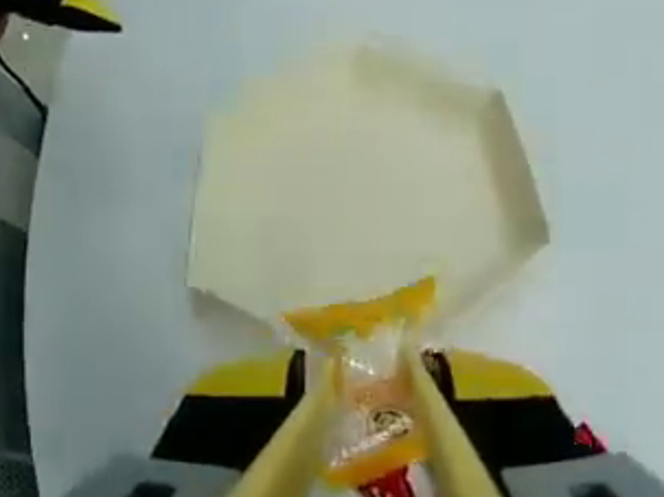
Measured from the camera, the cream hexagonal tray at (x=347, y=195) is 29 centimeters away.
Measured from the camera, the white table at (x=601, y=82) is 31 centimeters away.
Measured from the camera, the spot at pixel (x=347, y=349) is 14 centimeters away.
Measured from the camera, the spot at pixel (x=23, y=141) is 35 centimeters away.
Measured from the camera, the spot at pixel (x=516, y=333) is 25 centimeters away.
